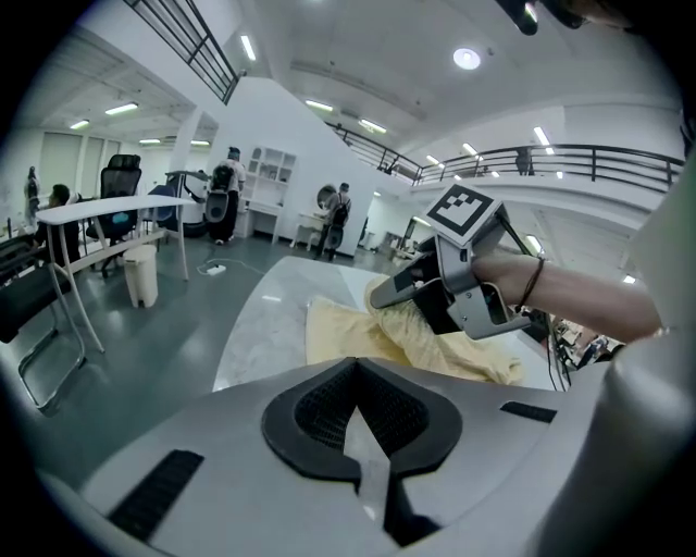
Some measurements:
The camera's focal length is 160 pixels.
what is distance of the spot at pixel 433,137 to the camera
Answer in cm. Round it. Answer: Looks like 468 cm.
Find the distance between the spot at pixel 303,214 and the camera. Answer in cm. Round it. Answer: The spot at pixel 303,214 sits about 320 cm away.
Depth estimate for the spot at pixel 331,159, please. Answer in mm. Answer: Around 3200 mm.
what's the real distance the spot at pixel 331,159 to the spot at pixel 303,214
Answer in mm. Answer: That's roughly 1438 mm.
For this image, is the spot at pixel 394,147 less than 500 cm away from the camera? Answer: no
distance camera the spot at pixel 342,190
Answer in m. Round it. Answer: Close to 3.02 m.
